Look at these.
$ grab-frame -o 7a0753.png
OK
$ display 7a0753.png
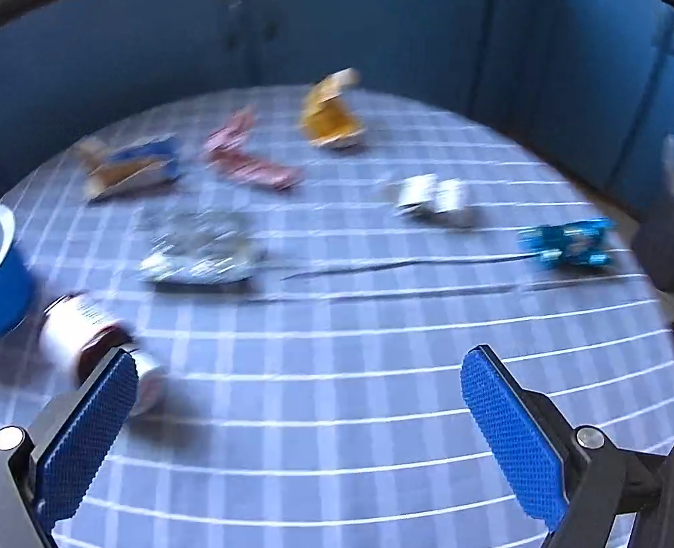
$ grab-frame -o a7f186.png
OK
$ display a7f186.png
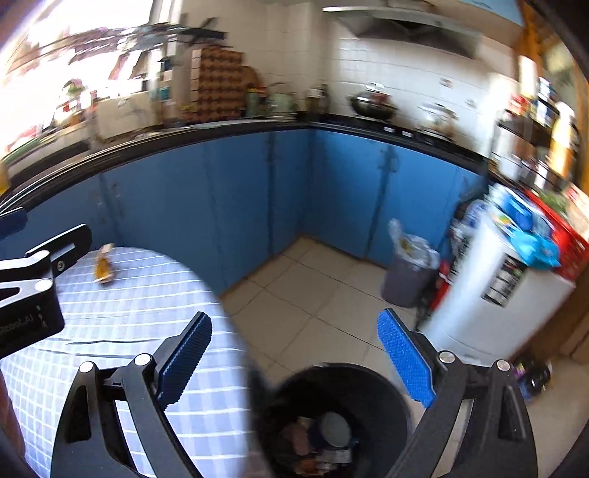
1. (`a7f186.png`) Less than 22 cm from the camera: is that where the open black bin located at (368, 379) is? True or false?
False
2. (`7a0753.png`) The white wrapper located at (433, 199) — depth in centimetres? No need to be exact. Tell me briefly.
Its depth is about 28 cm.
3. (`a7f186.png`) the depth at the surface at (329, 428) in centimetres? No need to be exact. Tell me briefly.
Estimated at 34 cm.
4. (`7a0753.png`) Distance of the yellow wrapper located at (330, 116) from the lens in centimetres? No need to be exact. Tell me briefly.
Around 33 cm.
